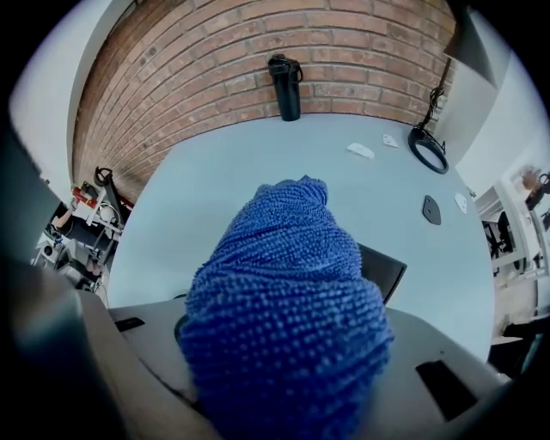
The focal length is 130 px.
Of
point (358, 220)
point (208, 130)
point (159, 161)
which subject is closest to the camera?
point (358, 220)

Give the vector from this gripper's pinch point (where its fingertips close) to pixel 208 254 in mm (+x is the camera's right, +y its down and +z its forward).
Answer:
(-118, 15, 116)

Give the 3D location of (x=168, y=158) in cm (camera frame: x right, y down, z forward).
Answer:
(-51.7, -29.0, 48.5)

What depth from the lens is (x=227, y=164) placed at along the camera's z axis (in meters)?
0.33

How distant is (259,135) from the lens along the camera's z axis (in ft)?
1.23

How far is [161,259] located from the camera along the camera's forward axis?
0.784 ft

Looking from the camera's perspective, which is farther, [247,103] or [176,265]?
[247,103]

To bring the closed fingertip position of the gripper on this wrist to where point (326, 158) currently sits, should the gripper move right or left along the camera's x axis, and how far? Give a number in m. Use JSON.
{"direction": "right", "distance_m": 0.126}

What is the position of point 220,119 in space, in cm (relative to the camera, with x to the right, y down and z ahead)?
(-23.4, -42.4, 45.2)

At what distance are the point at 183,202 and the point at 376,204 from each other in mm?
446

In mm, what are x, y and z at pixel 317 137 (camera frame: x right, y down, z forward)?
(120, -230, 319)

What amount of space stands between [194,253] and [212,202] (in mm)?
120

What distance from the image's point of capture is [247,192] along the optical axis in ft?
0.89

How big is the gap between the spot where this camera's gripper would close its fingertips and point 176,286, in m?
0.23

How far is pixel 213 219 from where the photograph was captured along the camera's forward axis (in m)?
0.26

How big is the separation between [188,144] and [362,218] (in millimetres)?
709

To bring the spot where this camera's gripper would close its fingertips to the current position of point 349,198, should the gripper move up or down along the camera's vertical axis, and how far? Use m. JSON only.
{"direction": "up", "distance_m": 0.090}

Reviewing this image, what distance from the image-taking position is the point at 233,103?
0.39m

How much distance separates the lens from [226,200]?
0.27 meters

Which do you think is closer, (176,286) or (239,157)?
(176,286)

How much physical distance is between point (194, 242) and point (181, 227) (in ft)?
0.22

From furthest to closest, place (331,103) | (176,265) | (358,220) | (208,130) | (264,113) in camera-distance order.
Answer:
(208,130), (264,113), (331,103), (176,265), (358,220)

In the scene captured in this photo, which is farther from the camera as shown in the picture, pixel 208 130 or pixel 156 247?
pixel 208 130

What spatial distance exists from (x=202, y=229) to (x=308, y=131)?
1.275 ft

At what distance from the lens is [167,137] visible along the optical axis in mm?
517

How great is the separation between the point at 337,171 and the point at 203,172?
0.36 metres

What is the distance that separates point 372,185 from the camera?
22.1cm
